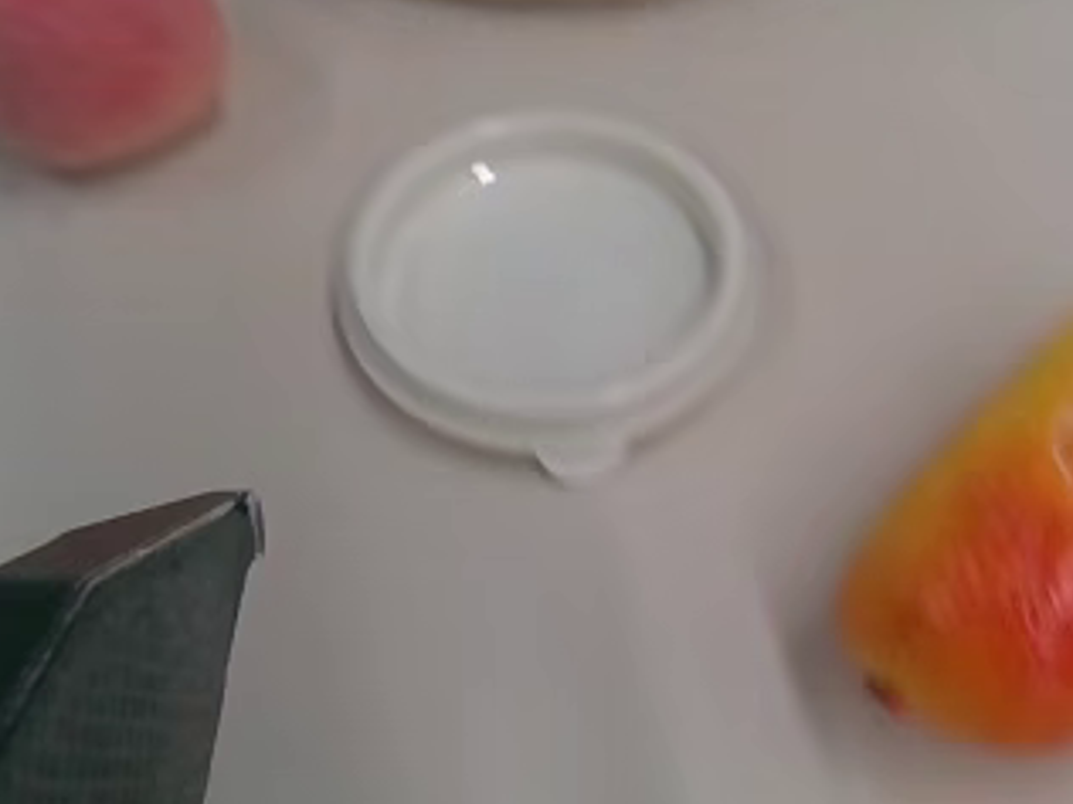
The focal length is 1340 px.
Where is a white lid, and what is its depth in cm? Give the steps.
Position in the image: (551, 273)
Edge pixels: (367, 193), (725, 372)
Size in pixels = sqrt((725 - 367)^2 + (372 - 193)^2) = 400 px
Real size ≈ 8.3 cm
Distance from the camera = focal length * real size / size in pixels = 1340 * 8.3 / 400 = 27.8 cm
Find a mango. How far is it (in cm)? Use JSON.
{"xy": [1010, 612], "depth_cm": 19.2}
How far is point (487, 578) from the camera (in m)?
0.244
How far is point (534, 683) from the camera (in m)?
0.233
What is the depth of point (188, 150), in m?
0.303
